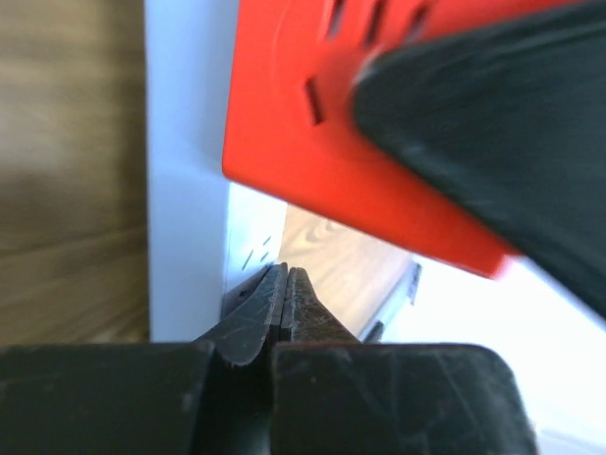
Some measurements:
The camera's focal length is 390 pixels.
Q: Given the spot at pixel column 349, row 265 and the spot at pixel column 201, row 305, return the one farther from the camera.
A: spot at pixel column 349, row 265
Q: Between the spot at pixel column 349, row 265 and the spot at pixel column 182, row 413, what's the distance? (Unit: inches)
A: 12.7
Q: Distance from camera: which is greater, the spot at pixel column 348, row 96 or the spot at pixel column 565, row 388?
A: spot at pixel column 565, row 388
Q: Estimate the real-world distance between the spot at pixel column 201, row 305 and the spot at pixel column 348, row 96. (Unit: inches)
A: 3.0
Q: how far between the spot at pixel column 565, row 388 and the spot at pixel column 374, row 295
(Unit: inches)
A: 17.2
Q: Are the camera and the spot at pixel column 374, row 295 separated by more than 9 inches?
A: yep
